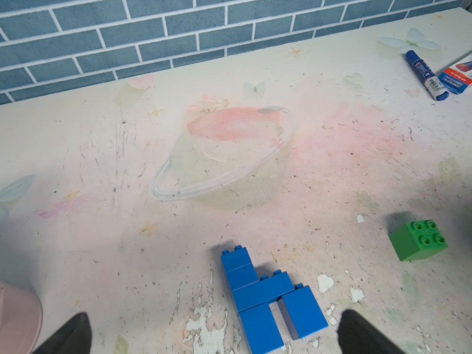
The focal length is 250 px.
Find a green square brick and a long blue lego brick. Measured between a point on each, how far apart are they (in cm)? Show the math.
Green square brick: at (418, 242), depth: about 27.8 cm
Long blue lego brick: at (263, 337), depth: about 24.5 cm
Difference in the image plane: about 19.4 cm
Depth difference = 27.8 - 24.5 = 3.3 cm
Straight-line distance = sqrt(difference in the image plane^2 + depth difference^2) = sqrt(19.4^2 + 3.3^2) = 19.7 cm
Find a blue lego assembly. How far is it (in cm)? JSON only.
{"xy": [301, 310], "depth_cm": 25.6}
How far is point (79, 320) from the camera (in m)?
0.086
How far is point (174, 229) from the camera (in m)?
0.339
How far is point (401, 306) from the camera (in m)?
0.279
